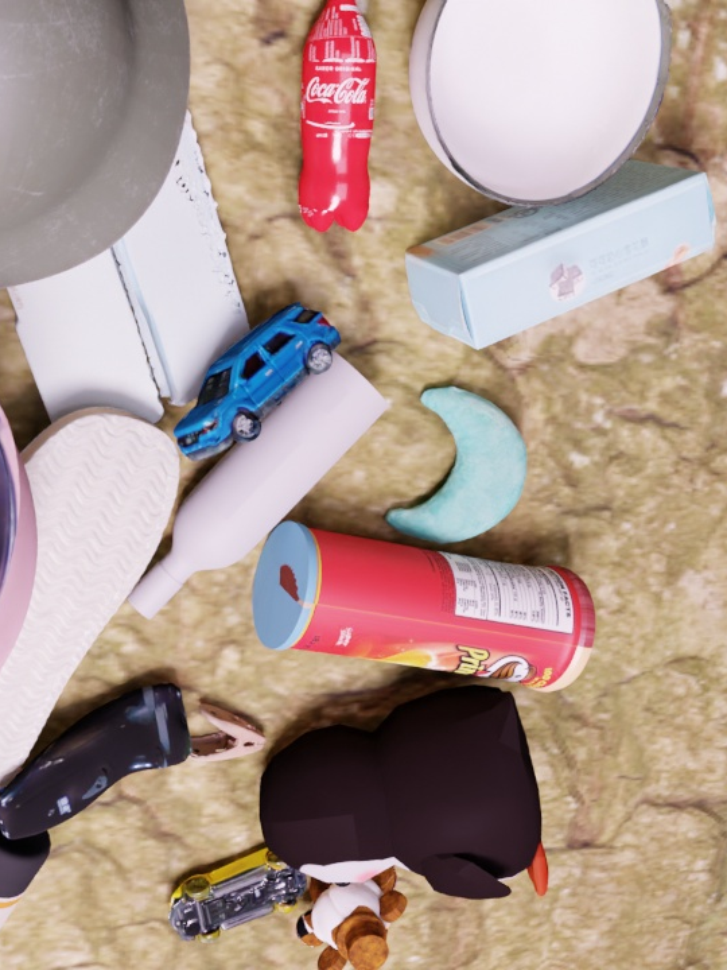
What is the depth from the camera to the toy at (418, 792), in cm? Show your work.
Edge pixels: (259, 792), (538, 792)
Real size parallel to the image plane ≈ 18.6 cm
Size in the image = 538 − 259 = 279 px
Focal length ≈ 1240 px
Depth = focal length × real size ÷ size in the image = 1240 × 18.6 ÷ 279 = 82.7 cm
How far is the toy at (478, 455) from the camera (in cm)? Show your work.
Edge pixels: (481, 395), (437, 543)
Real size parallel to the image plane ≈ 10.2 cm
Size in the image = √((481 − 437)² + (543 − 395)²) = 154 px
Depth = focal length × real size ÷ size in the image = 1240 × 10.2 ÷ 154 = 82.1 cm
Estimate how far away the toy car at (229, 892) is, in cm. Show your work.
Edge pixels: (169, 922), (304, 874)
Real size parallel to the image plane ≈ 10.2 cm
Size in the image = √((304 − 169)² + (922 − 874)²) = 143 px
Depth = focal length × real size ÷ size in the image = 1240 × 10.2 ÷ 143 = 88.4 cm
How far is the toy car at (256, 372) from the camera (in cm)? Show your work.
Edge pixels: (182, 454), (325, 316)
Real size parallel to the image plane ≈ 11.4 cm
Size in the image = √((325 − 182)² + (454 − 316)²) = 199 px
Depth = focal length × real size ÷ size in the image = 1240 × 11.4 ÷ 199 = 71.0 cm
